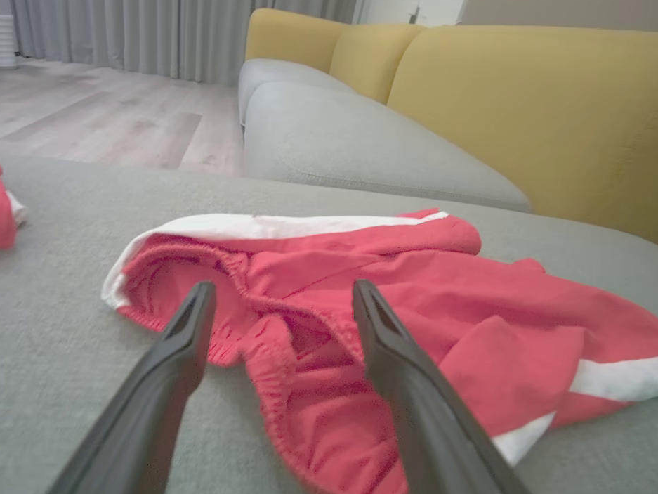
<question>Camera-wise, the surface at column 389, row 36 or the surface at column 398, row 296, which is closer?
a: the surface at column 389, row 36
b: the surface at column 398, row 296</question>
<answer>b</answer>
<question>Camera-wise, the surface at column 232, row 16 or the surface at column 408, row 76, which is closer?
a: the surface at column 232, row 16
b: the surface at column 408, row 76</question>
<answer>b</answer>
<question>Camera-wise, the surface at column 517, row 234 or the surface at column 395, row 36, which is closer?
a: the surface at column 395, row 36
b: the surface at column 517, row 234</question>
<answer>b</answer>
<question>Please tell me the depth of the surface at column 3, row 225 as seen from the camera.
a: 0.12 metres
b: 0.18 metres</question>
<answer>b</answer>
